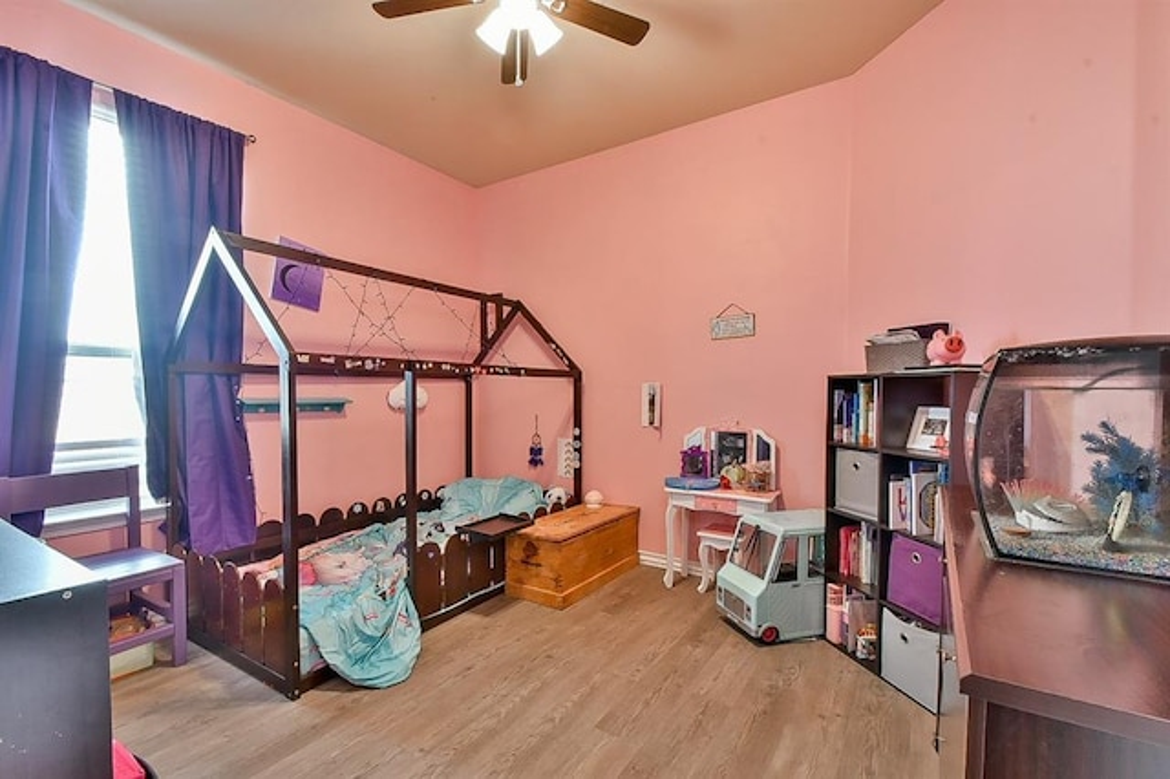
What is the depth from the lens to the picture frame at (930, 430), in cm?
215.2
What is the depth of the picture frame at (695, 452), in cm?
330.5
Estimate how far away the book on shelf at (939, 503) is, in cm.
205.2
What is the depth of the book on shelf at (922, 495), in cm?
212.1
